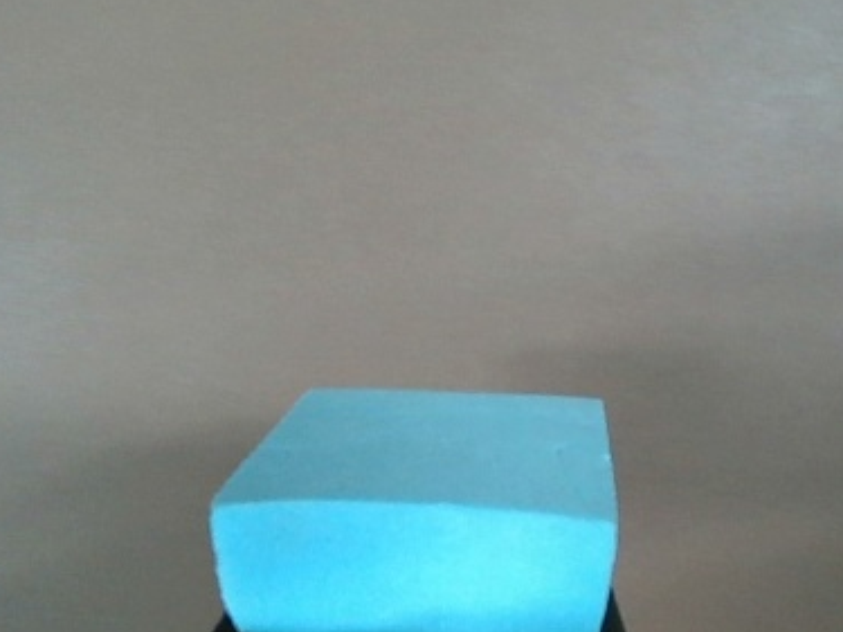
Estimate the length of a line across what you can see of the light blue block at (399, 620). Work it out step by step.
Physical size ≈ 5.5 cm
Edge pixels: (233, 614), (599, 629)
Size in pixels = √((599 - 233)² + (629 - 614)²) = 366 px
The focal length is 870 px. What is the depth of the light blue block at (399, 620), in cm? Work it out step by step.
Depth = focal length × physical size / size in pixels = 870 × 5.5 / 366 = 13.1 cm
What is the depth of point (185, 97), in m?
0.285
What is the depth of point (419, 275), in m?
0.295
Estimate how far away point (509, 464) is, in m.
0.146
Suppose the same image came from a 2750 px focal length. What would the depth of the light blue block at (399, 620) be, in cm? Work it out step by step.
Depth = focal length × physical size / size in pixels = 2750 × 5.5 / 366 = 41.3 cm
